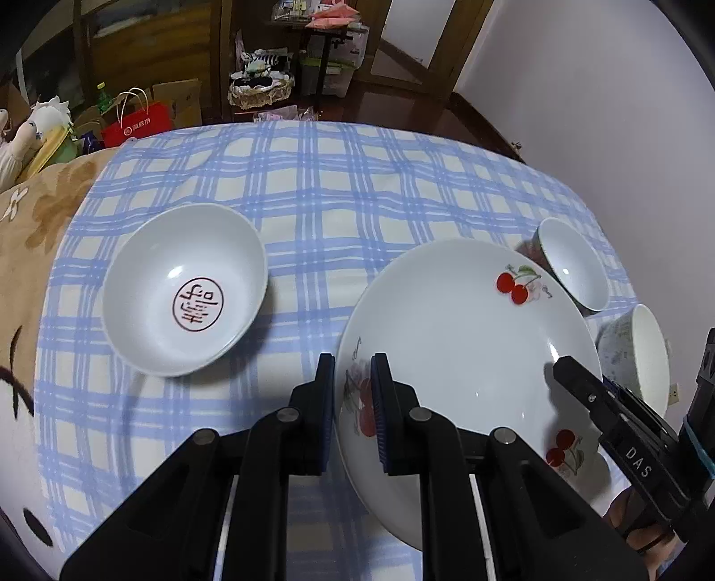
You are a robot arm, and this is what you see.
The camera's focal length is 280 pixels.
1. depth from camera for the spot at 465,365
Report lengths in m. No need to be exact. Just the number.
0.16
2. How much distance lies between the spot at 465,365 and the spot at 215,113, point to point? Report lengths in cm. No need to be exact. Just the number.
132
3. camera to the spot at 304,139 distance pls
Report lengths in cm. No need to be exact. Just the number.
27
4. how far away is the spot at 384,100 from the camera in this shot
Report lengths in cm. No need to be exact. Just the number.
142
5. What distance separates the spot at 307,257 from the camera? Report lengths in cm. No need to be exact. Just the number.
20
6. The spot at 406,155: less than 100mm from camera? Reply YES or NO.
NO
